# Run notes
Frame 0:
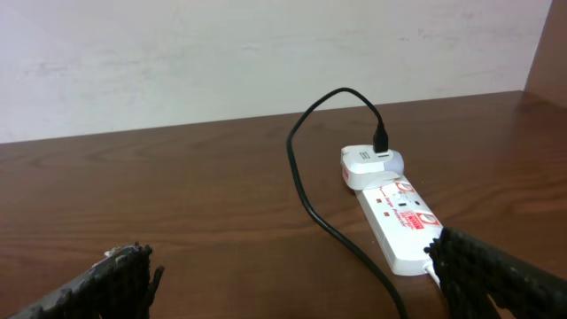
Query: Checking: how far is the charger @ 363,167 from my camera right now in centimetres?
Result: About 34.4cm.
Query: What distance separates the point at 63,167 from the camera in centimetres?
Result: About 49.8cm.
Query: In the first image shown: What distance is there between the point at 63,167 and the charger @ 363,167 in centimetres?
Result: About 50.4cm.
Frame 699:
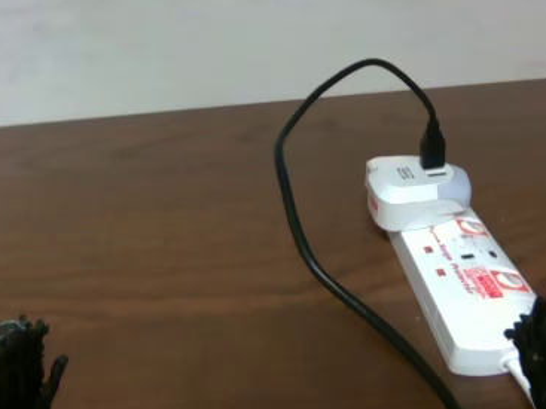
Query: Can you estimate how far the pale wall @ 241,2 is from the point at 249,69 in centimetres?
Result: About 7.9cm.
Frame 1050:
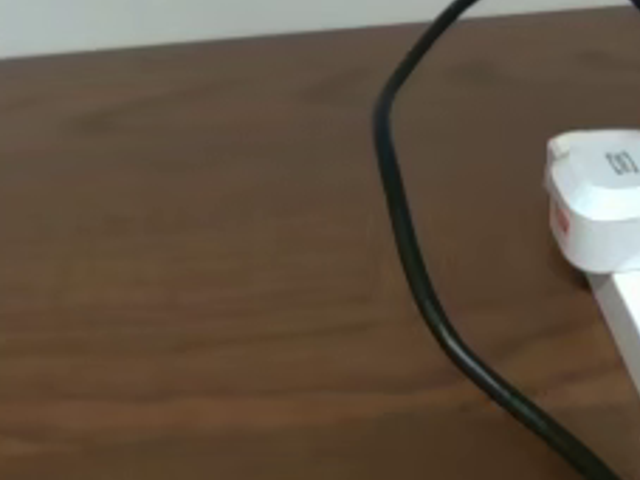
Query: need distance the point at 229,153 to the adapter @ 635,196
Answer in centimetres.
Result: About 22.4cm.
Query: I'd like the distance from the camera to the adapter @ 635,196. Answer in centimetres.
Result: About 33.8cm.
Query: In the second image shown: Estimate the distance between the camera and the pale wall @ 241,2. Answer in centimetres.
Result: About 53.7cm.
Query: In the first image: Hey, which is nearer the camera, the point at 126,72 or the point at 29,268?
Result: The point at 29,268.
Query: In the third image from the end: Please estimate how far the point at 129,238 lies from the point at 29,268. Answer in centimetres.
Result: About 10.3cm.
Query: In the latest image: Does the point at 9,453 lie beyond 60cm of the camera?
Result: No.
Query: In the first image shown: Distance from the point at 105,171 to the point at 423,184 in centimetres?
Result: About 48.8cm.
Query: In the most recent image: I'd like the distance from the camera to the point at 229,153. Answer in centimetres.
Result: About 48.5cm.
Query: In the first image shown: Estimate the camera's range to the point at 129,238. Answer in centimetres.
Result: About 33.8cm.
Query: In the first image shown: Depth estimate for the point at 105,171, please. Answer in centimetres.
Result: About 47.4cm.
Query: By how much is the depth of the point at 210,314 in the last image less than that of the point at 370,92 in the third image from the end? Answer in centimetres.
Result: 22.3cm.
